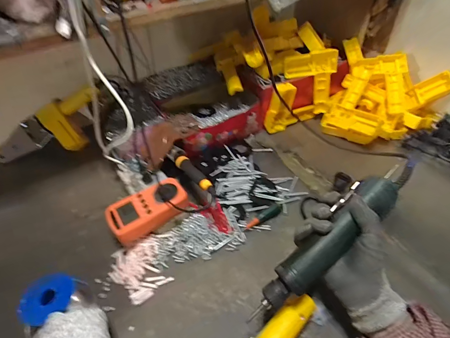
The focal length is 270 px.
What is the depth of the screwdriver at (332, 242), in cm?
34.4
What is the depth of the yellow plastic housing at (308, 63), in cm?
63.8
